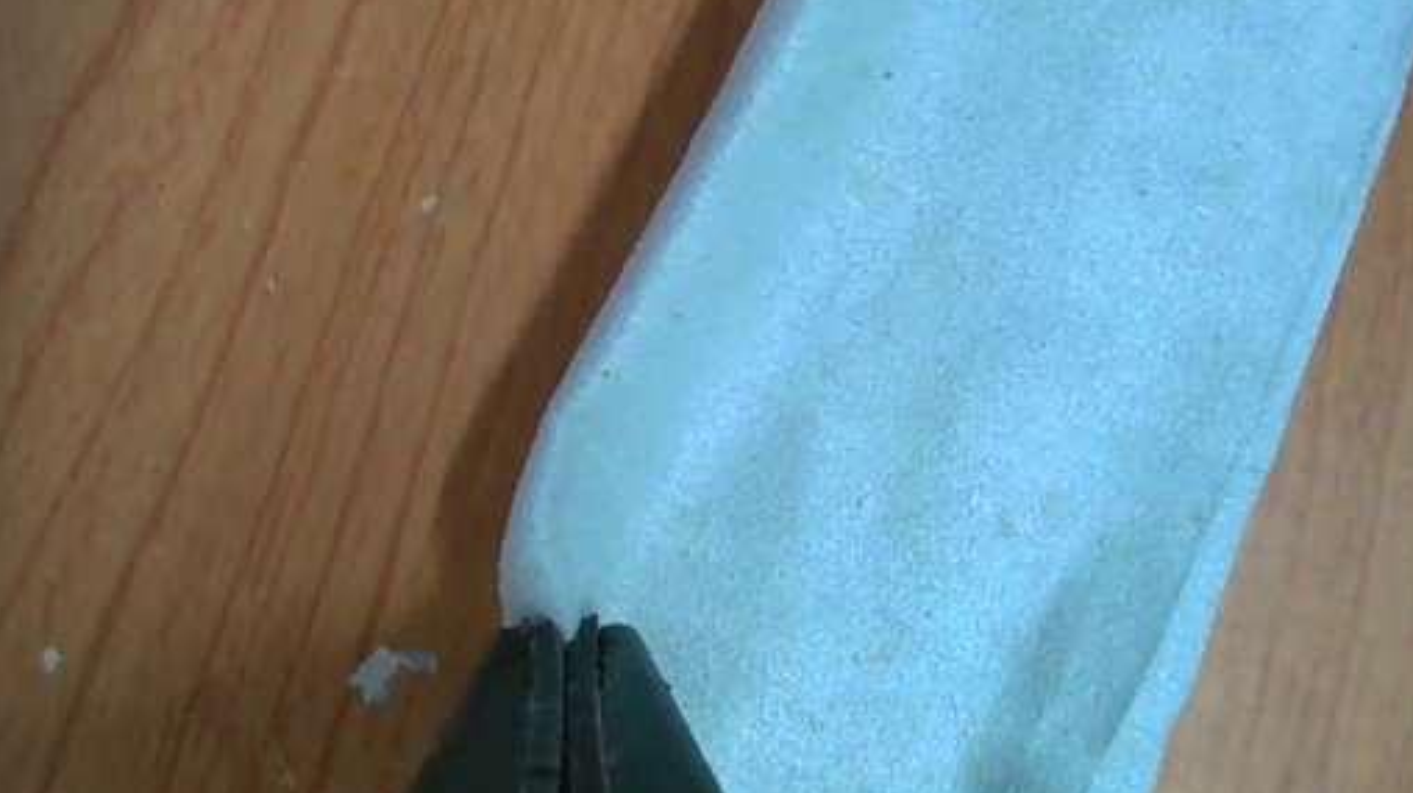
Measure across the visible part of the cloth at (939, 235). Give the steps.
Physical size ≈ 6.4 cm
Edges: (696, 147), (1302, 368)
Size in the image = √((1302 - 696)² + (368 - 147)²) = 645 px
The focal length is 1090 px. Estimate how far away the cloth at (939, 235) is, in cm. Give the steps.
Depth = focal length · physical size / size in the image = 1090 · 6.4 / 645 = 10.8 cm
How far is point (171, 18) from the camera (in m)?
0.102
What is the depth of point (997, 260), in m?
0.103
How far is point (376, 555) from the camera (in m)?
0.098
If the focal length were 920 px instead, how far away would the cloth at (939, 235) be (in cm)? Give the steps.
Depth = focal length · physical size / size in the image = 920 · 6.4 / 645 = 9.1 cm
